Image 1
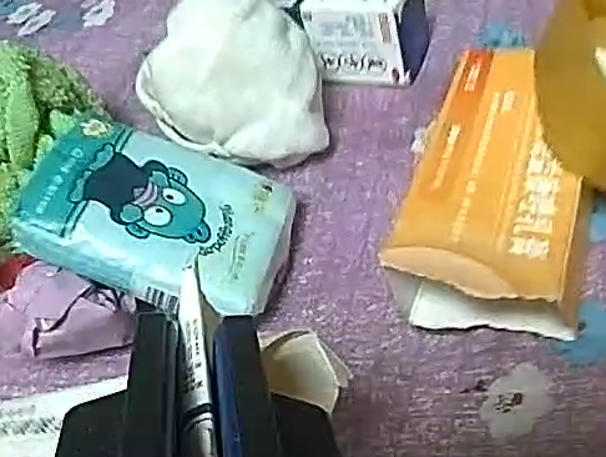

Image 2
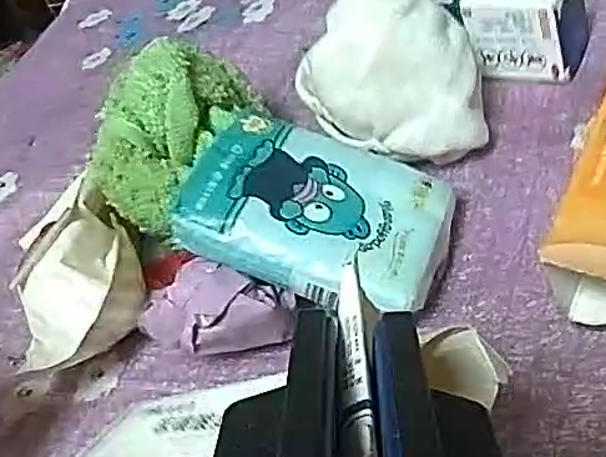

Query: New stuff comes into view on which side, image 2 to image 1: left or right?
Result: right
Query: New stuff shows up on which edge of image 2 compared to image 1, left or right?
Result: left
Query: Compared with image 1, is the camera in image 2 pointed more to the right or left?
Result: left
